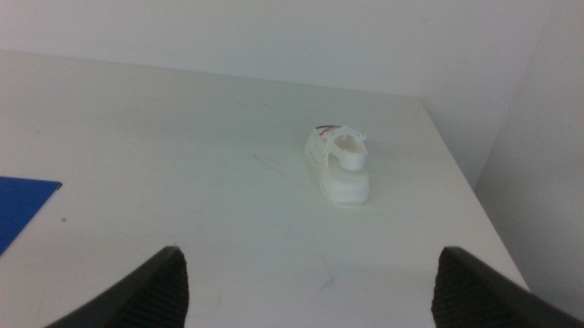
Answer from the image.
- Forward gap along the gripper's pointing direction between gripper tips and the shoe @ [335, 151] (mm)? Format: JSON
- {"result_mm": 273}
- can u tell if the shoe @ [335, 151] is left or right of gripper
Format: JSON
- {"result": "right"}
